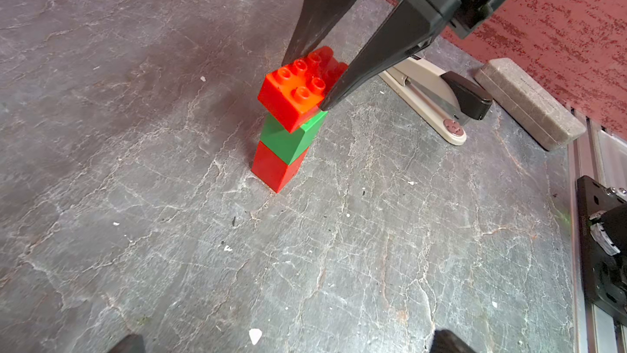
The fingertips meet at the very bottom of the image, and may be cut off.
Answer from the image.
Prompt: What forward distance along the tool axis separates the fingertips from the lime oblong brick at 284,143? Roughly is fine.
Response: I'd say 15 centimeters.

